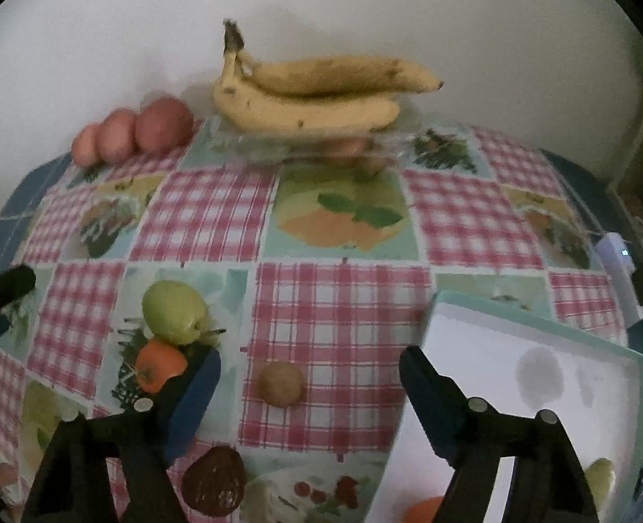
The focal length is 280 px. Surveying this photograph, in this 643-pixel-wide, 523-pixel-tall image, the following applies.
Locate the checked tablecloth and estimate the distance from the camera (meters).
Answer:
[336, 291], 0.183 meters

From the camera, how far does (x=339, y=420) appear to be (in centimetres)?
14.2

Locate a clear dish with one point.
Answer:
[309,147]

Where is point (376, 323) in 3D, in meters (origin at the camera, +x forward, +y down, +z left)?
(0.173, 0.039, -0.036)

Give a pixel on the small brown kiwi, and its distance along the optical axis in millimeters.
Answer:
[282,383], 135 millimeters

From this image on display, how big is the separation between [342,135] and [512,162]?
9.78 inches

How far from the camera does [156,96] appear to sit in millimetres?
308

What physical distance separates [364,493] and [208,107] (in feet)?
1.51

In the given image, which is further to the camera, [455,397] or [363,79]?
[363,79]

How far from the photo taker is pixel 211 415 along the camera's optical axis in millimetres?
142

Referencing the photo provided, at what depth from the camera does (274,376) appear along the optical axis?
5.41 inches

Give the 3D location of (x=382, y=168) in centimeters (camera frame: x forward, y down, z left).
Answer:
(24.5, -8.7, -5.8)

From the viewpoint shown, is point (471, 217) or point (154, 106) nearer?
point (471, 217)

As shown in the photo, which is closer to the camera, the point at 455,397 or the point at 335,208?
the point at 455,397

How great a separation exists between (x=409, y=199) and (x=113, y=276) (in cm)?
27.2

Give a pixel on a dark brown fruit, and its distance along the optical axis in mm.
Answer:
(215, 485), 99 mm

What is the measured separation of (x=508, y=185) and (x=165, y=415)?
35.4 centimetres

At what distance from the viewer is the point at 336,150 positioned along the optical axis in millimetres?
218

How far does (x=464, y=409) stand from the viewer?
0.222 ft

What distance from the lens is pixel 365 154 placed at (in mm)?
220

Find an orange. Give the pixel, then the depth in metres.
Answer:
[159, 368], 0.128 metres

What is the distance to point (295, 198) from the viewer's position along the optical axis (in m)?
0.23
